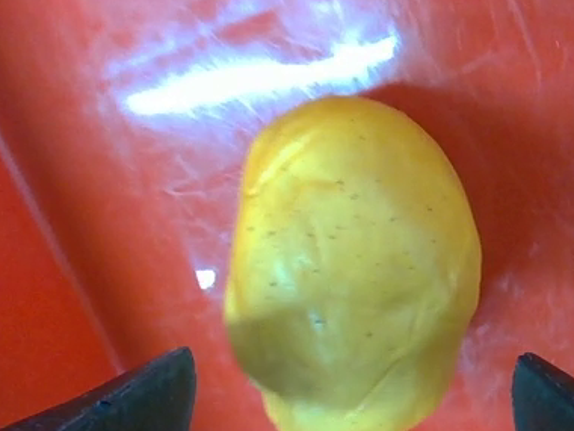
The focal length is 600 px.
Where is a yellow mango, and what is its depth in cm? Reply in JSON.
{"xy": [354, 289], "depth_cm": 13.3}
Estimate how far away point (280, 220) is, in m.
0.134
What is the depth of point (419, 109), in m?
0.165
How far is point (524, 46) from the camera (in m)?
0.152
